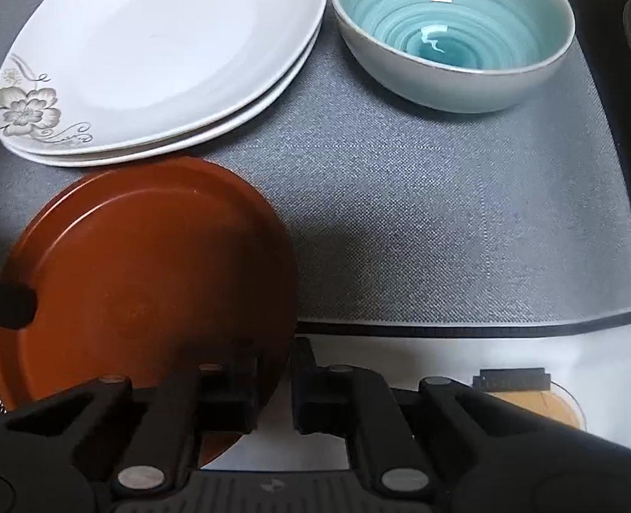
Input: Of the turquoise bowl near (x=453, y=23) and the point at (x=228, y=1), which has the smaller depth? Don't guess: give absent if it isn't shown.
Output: turquoise bowl near (x=453, y=23)
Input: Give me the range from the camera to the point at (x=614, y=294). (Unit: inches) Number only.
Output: 6.5
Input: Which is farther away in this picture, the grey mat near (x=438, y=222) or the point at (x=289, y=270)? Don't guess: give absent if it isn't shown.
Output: grey mat near (x=438, y=222)
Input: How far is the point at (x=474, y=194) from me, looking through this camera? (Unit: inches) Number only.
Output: 7.5
